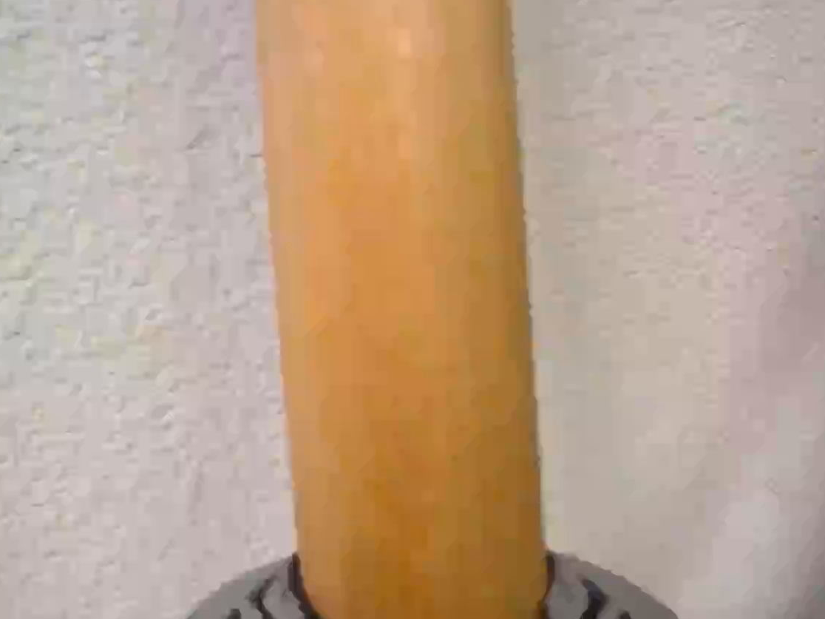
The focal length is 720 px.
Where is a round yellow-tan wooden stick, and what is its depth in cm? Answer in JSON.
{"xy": [384, 46], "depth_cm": 8.3}
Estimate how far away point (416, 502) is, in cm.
8.6
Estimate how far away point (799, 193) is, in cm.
21.0
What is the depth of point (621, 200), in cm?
19.2
